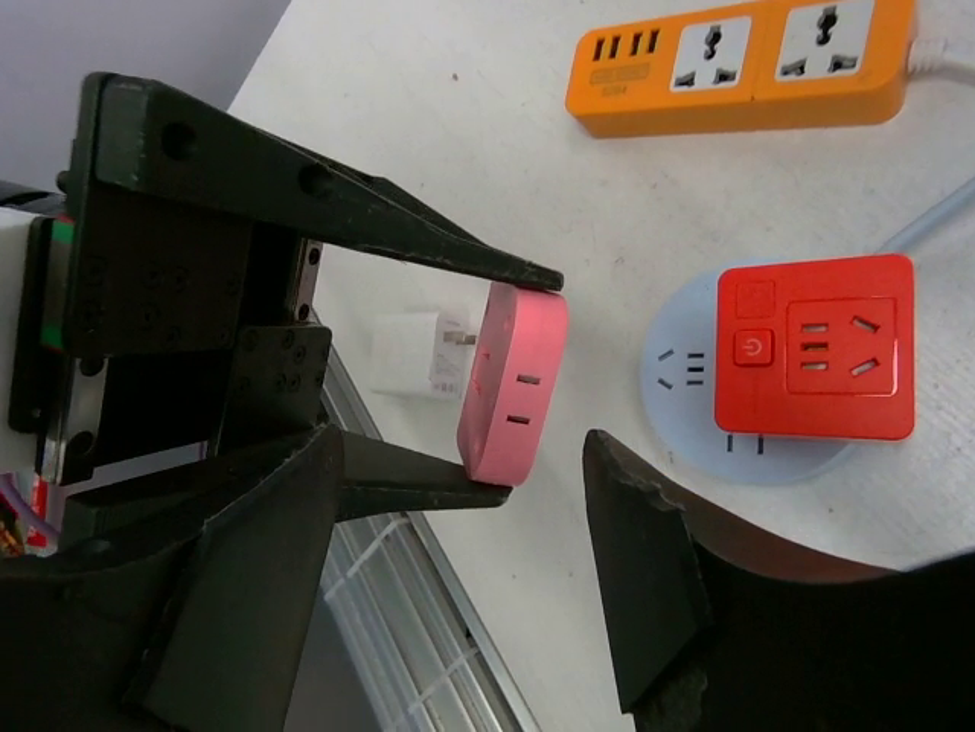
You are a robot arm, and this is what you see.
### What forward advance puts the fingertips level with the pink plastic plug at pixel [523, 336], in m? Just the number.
0.038

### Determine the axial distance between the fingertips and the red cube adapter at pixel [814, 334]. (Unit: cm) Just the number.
5.3

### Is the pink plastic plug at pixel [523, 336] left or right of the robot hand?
right

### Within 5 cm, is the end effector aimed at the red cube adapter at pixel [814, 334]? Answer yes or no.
no

